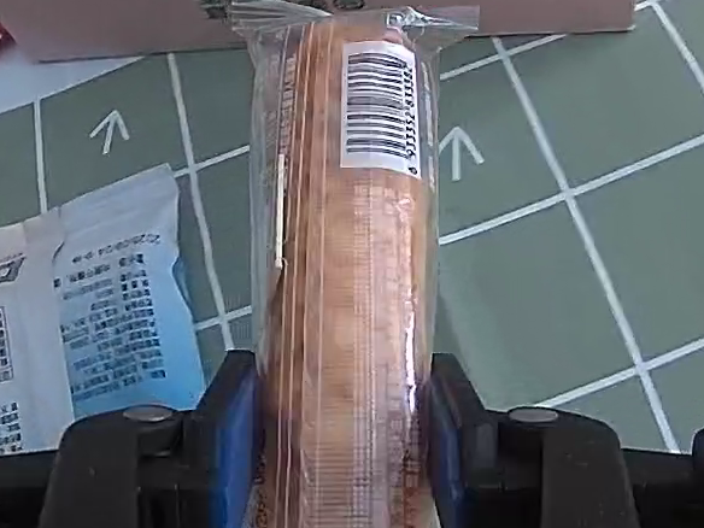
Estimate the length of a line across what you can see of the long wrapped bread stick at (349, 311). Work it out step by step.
Actual size: about 2.6 cm
Opposite edges: (254, 311), (434, 311)
Apparent size = 434 - 254 = 180 px
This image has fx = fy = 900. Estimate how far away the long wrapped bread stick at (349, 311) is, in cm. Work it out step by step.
Distance from the camera = focal length * actual size / apparent size = 900 * 2.6 / 180 = 13.0 cm
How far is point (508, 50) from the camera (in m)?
0.26
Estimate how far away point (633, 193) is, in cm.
22.4
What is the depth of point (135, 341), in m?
0.22
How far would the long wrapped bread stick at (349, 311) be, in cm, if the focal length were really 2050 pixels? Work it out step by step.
Distance from the camera = focal length * actual size / apparent size = 2050 * 2.6 / 180 = 29.6 cm
